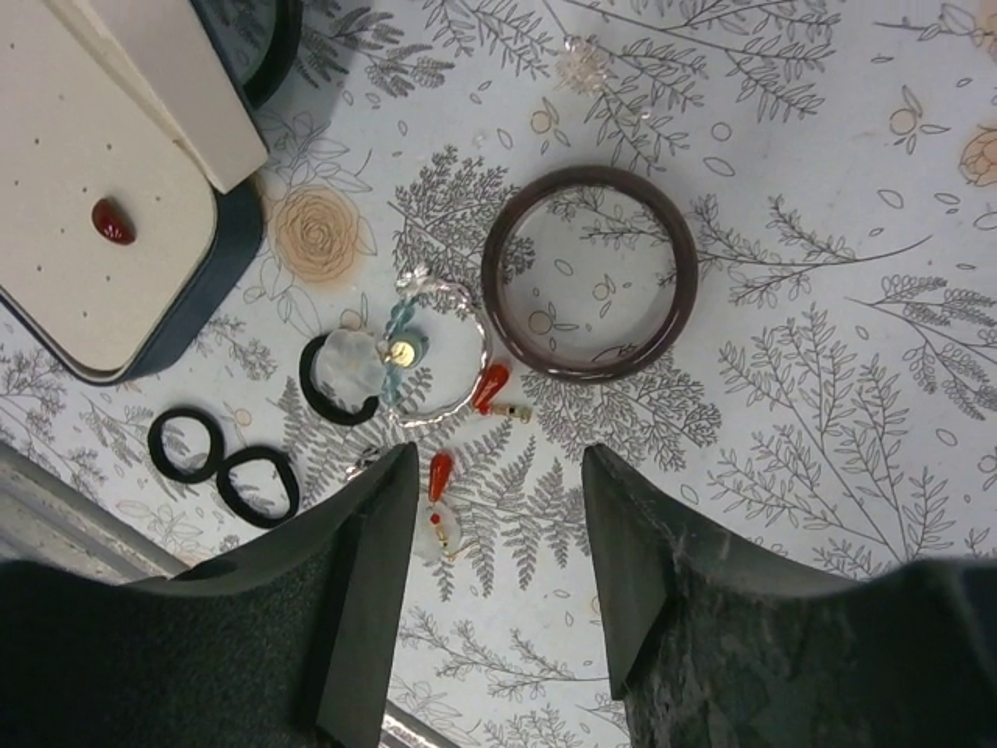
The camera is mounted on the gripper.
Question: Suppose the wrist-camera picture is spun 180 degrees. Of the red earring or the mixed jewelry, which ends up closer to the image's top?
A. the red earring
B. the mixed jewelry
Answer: A.

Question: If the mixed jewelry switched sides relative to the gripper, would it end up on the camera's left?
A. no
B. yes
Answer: A.

